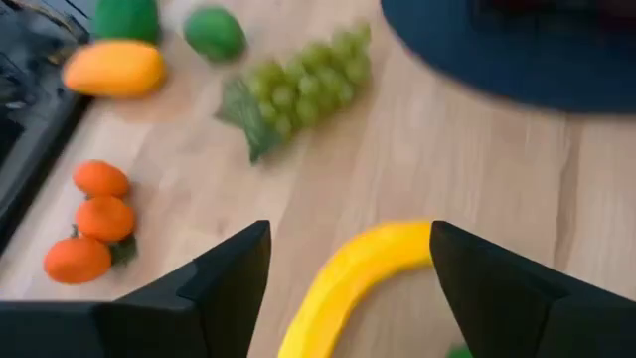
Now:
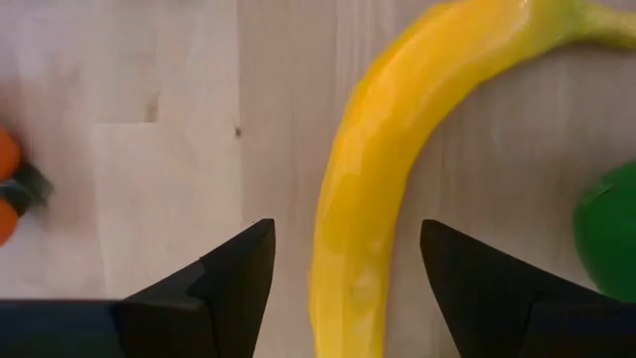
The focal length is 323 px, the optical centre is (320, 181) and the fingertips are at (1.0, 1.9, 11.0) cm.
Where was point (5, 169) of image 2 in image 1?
[117, 234]
